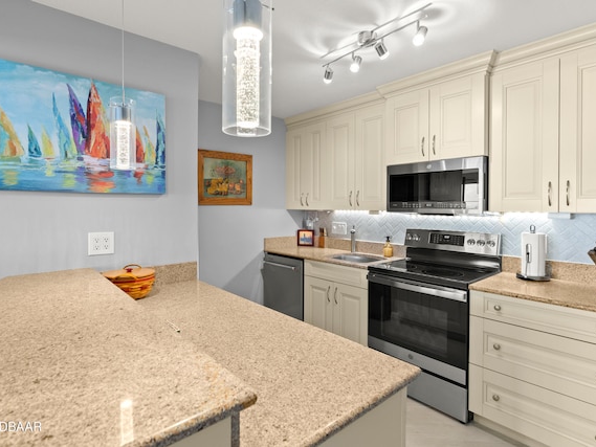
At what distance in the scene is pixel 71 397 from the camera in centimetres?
51

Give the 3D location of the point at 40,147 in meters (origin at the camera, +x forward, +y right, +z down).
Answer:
(1.61, -1.30, -0.38)

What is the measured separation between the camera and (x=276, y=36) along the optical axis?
6.55 feet

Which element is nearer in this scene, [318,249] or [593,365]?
[593,365]

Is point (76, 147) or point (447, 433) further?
point (447, 433)

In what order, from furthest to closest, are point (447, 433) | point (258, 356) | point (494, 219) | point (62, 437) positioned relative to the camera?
1. point (494, 219)
2. point (447, 433)
3. point (258, 356)
4. point (62, 437)

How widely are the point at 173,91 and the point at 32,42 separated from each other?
2.33 ft

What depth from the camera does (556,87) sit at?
2054 millimetres

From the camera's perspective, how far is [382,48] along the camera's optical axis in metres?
1.92

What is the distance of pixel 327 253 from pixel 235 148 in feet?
4.99

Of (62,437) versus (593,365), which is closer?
(62,437)

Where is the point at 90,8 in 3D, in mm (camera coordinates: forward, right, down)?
(1679, -1081, -1118)

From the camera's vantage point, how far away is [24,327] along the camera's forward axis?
32.3 inches

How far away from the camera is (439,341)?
2.28 metres

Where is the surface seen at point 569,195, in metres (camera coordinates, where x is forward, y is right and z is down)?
(2.02, 1.65, -0.17)

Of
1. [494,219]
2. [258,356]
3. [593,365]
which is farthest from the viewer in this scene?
[494,219]

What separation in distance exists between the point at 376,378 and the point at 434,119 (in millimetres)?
2215

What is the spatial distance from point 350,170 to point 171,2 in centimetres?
211

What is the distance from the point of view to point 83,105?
68.1 inches

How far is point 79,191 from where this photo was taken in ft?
5.69

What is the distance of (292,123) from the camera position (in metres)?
3.88

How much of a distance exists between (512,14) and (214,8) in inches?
63.1

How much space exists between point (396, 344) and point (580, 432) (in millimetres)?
1090
